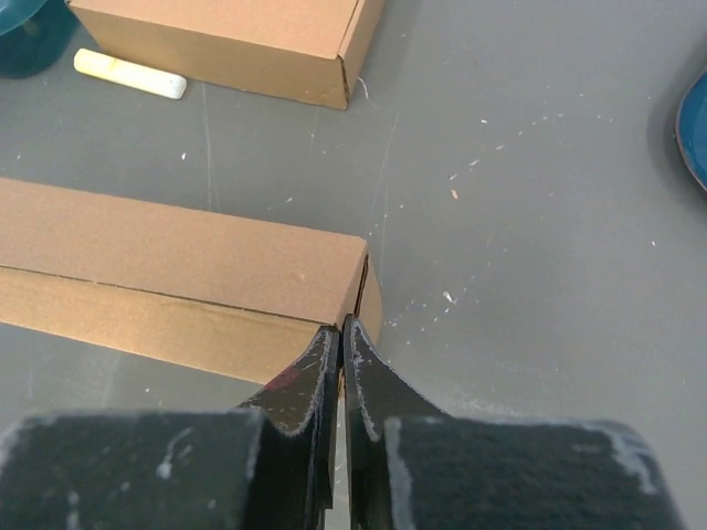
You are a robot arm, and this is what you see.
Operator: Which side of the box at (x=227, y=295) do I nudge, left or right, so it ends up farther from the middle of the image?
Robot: Right.
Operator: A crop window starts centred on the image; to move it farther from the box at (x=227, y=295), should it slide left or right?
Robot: Right.
